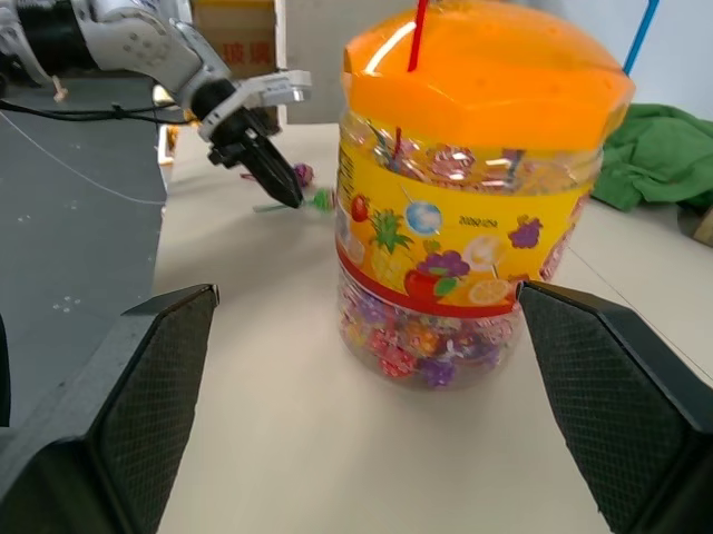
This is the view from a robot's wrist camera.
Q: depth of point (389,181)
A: Approximately 0.218 metres
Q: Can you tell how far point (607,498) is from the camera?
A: Approximately 0.069 metres
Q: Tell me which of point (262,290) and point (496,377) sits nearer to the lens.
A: Point (496,377)
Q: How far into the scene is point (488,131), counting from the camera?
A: Approximately 0.187 metres
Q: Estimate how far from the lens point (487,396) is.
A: Approximately 0.293 metres
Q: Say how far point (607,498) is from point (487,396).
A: Approximately 0.235 metres
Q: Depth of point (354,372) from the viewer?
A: Approximately 0.309 metres
